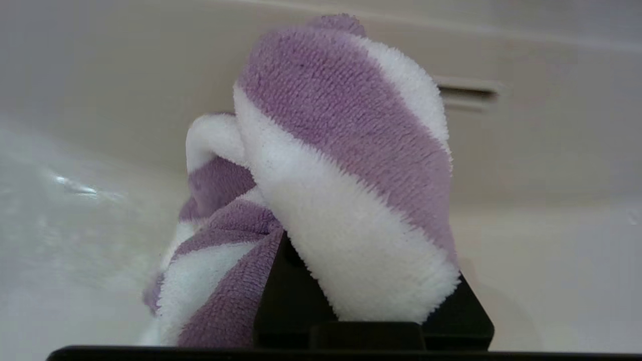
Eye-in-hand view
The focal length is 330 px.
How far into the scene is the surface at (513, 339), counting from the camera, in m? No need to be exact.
0.20
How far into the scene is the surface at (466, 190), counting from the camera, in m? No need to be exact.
0.23
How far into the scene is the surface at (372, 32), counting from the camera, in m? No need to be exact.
0.16
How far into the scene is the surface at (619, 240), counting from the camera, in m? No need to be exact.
0.22
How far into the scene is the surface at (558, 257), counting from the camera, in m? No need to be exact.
0.22
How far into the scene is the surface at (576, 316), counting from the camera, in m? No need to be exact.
0.20
